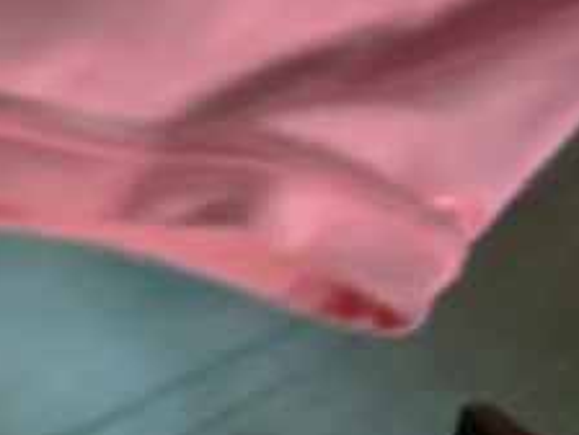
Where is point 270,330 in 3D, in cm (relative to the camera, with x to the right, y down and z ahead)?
(-0.6, 2.8, 21.4)

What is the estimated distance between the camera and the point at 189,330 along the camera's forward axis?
0.204 meters

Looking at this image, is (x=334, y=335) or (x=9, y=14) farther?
(x=334, y=335)

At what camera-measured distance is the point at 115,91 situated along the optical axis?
0.179 m

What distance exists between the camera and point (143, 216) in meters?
0.184

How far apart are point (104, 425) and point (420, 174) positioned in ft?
0.311

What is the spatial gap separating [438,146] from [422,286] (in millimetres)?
31

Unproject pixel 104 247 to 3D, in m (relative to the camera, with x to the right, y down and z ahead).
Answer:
(-0.042, 0.007, 0.189)

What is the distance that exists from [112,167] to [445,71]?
3.20 inches

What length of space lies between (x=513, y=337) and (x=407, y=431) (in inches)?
1.54

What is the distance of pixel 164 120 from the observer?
185 mm

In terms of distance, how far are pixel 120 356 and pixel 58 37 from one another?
0.076m

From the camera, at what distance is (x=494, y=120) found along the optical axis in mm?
202

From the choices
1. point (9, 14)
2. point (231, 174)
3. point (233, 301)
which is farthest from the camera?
point (233, 301)

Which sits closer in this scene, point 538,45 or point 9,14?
point 9,14

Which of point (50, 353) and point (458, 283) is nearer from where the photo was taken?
point (50, 353)

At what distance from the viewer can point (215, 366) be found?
21.0 centimetres

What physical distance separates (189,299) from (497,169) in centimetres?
7.7

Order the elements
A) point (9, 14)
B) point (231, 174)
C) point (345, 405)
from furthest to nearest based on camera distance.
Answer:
point (345, 405) > point (231, 174) > point (9, 14)

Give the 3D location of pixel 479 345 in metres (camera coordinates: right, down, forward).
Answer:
(0.050, 0.034, 0.244)

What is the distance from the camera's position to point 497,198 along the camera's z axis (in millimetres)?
200

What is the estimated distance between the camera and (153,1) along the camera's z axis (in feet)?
0.581

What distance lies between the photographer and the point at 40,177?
6.89 inches
